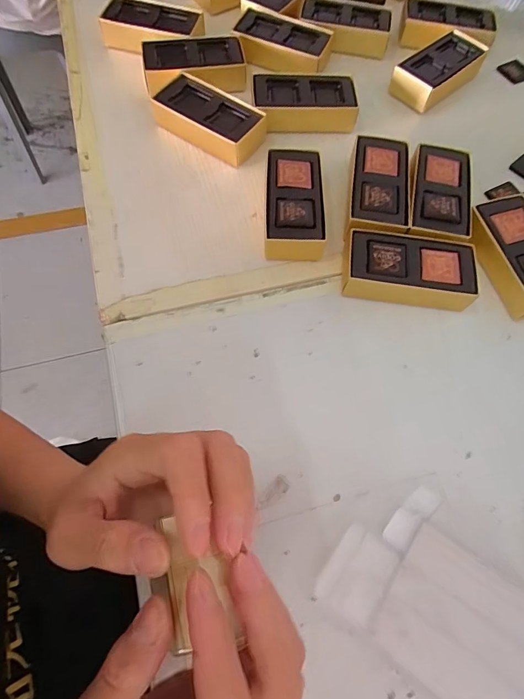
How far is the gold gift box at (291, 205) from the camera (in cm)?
38.0
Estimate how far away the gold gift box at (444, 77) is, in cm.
46.9
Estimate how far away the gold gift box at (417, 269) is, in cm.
36.1
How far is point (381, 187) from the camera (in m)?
0.38
